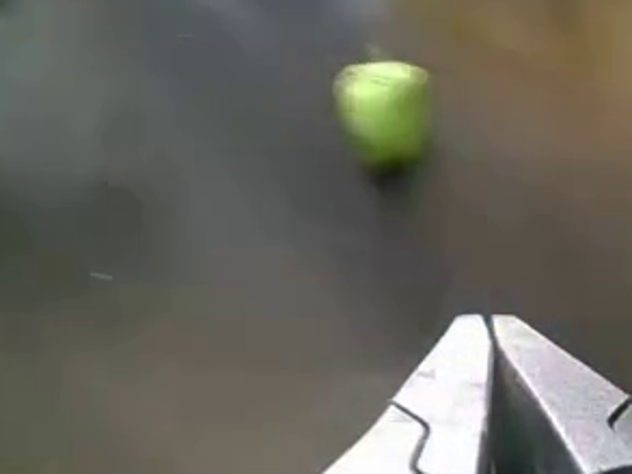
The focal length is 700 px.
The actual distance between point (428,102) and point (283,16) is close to 9.4 cm.
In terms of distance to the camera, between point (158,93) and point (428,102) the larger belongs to point (158,93).
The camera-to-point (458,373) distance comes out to 8.1 cm.
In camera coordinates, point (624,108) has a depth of 22.6 cm.
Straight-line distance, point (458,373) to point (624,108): 17.9 cm.
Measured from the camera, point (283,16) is 31.7 cm away.
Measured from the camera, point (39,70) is 35.0 cm away.
